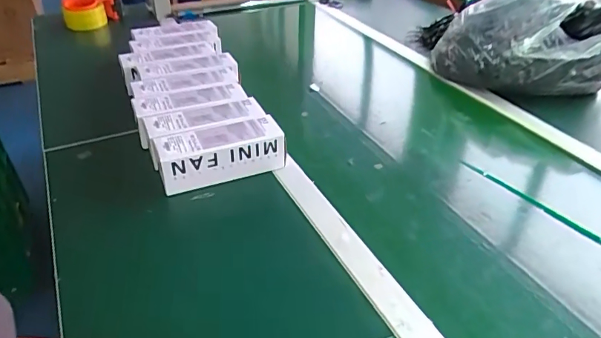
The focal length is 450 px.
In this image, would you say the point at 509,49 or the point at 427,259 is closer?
the point at 427,259

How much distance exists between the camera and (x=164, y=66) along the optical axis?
0.829 metres

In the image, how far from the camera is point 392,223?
0.602 metres

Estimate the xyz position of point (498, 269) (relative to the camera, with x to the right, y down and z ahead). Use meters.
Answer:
(0.236, 0.120, 0.537)

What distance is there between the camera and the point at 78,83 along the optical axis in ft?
4.057

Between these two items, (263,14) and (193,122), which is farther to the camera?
(263,14)

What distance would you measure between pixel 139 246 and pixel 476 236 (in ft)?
1.630

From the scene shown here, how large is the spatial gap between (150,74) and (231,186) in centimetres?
29.4

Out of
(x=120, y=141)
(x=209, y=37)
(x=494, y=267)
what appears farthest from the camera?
(x=209, y=37)

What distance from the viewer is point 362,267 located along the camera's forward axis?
0.519m

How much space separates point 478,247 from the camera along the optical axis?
1.843ft

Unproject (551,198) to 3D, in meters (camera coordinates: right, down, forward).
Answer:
(0.538, 0.063, 0.963)

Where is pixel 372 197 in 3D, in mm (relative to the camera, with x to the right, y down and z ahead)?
(104, 41, 643)

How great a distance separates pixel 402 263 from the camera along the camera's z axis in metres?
0.556

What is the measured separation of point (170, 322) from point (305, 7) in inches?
40.92

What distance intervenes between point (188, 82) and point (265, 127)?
209 millimetres

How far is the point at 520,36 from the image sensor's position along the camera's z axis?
0.811m

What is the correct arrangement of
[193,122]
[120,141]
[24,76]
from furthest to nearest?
[24,76], [120,141], [193,122]

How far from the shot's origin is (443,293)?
0.510 metres

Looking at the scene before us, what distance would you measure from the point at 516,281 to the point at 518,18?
0.513 meters

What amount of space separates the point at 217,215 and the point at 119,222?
155mm

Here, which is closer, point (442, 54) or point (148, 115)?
point (148, 115)

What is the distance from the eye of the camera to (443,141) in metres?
1.032
